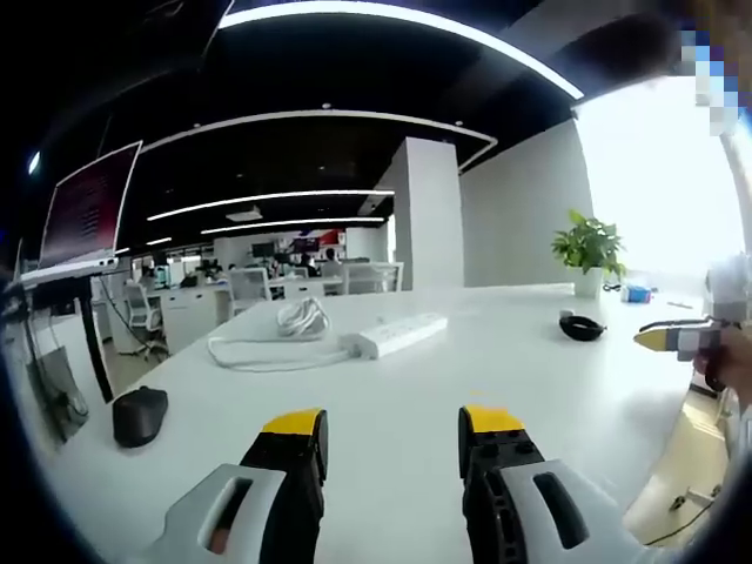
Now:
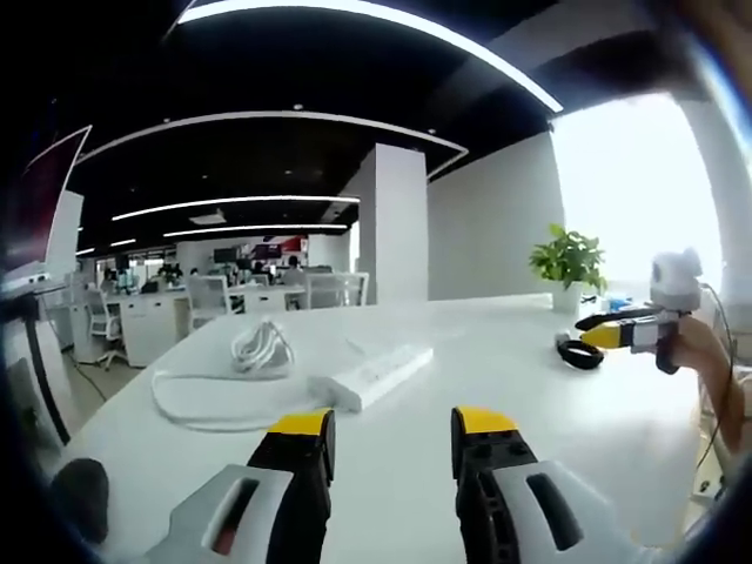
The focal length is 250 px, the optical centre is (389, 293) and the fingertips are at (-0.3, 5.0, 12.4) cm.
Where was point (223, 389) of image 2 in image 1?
[269, 347]
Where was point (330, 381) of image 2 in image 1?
[357, 336]
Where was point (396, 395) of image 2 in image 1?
[412, 351]
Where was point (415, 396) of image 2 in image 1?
[429, 356]
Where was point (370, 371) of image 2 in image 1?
[390, 331]
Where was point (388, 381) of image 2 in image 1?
[404, 338]
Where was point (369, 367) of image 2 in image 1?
[389, 328]
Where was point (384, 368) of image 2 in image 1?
[402, 329]
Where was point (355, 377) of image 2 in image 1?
[377, 332]
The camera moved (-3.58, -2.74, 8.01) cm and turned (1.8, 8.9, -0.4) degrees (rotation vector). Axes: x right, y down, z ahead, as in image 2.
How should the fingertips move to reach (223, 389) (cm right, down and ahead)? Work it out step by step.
Same point in image 1: (269, 347)
Lens distortion: too large to triangulate
Depth by eye: about 25.5 cm
Right of the camera: about -21.5 cm
Down from the camera: about 12.6 cm
Offset = (right, down, depth) - fingertips = (-21.5, 12.6, 25.5) - (-0.3, 5.0, 12.4) = (-21.2, 7.6, 13.1) cm
Between the fingers? no
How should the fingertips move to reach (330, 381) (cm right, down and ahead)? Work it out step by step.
Same point in image 1: (357, 336)
Lens distortion: too large to triangulate
Depth by eye: about 27.1 cm
Right of the camera: about -6.7 cm
Down from the camera: about 10.2 cm
Offset = (right, down, depth) - fingertips = (-6.7, 10.2, 27.1) - (-0.3, 5.0, 12.4) = (-6.4, 5.2, 14.7) cm
Between the fingers? no
